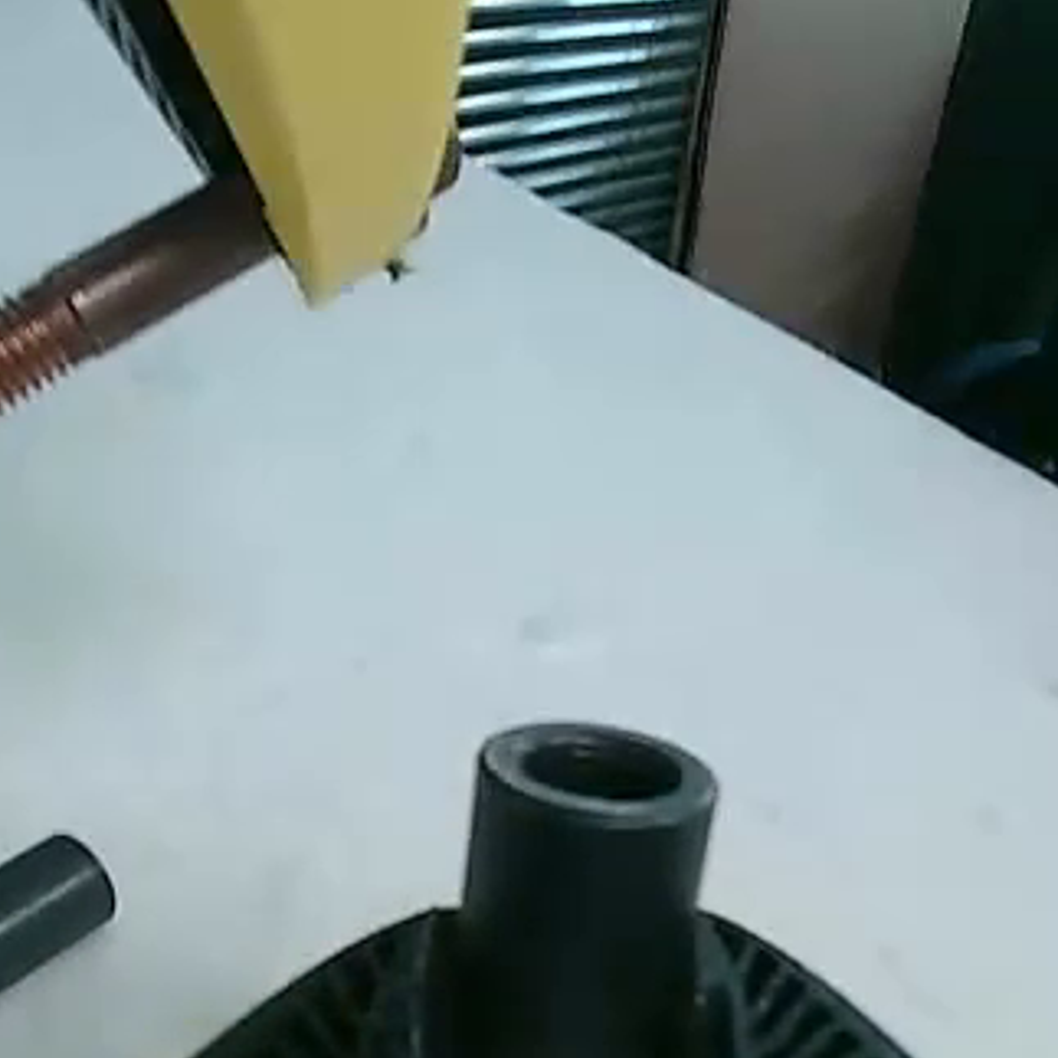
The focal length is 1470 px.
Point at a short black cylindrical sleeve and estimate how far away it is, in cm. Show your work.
Pixel: (597, 820)
Opposite edges: (455, 947), (697, 991)
Apparent span = sqrt((697 - 455)^2 + (991 - 947)^2) = 246 px
Actual span: about 2.1 cm
Distance from the camera = focal length * actual span / apparent span = 1470 * 2.1 / 246 = 12.5 cm
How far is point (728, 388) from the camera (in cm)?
47.1
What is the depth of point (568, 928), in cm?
11.9
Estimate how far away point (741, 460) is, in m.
0.43
